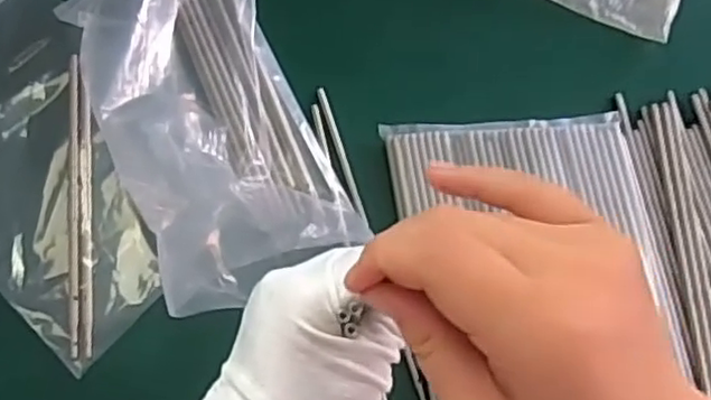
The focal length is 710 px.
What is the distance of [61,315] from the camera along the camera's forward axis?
0.502 meters

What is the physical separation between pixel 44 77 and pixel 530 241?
1.462 ft

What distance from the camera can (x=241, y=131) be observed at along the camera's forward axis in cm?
54.3

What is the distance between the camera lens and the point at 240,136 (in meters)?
0.544

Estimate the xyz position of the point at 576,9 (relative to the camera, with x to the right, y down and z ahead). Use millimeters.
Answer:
(179, -163, 637)

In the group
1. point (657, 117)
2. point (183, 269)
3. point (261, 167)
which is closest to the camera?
point (183, 269)

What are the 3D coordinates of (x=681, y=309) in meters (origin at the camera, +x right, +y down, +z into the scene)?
(0.221, 0.073, 0.576)

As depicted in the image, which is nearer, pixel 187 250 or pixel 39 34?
pixel 187 250

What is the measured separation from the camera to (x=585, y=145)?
597 millimetres

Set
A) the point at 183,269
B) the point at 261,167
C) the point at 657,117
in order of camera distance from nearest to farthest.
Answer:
the point at 183,269 < the point at 261,167 < the point at 657,117

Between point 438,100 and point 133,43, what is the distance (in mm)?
247

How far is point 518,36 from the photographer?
61.5cm

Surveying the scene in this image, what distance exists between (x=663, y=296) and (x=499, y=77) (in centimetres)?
19.6

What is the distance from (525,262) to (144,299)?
0.347 meters

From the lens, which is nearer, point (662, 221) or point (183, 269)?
point (183, 269)

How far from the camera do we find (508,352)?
0.223m

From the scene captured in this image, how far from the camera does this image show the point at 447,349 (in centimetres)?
24.1

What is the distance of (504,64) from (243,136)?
0.222 meters

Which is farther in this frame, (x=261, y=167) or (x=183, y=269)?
(x=261, y=167)

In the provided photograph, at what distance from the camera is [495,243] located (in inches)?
8.90

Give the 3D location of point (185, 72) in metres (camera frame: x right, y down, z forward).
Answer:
(-0.141, -0.105, 0.562)

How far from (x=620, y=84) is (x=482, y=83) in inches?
4.37

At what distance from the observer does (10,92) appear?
0.528 meters
